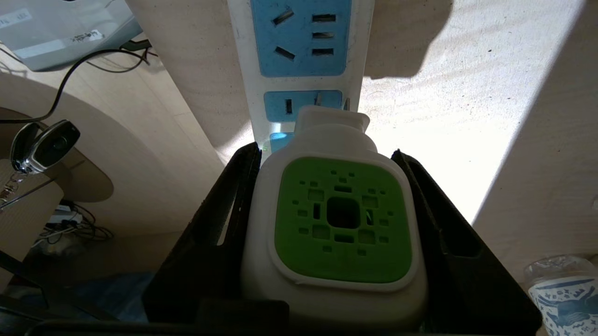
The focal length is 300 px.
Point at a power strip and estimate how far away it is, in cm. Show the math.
Pixel: (303, 46)
Edge pixels: (243, 81), (361, 81)
Size in pixels = 361 - 243 = 118 px
Physical size ≈ 5.4 cm
Depth = focal length * physical size / size in pixels = 300 * 5.4 / 118 = 13.7 cm
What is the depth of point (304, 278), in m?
0.074
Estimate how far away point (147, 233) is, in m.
2.059
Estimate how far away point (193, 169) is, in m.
1.489
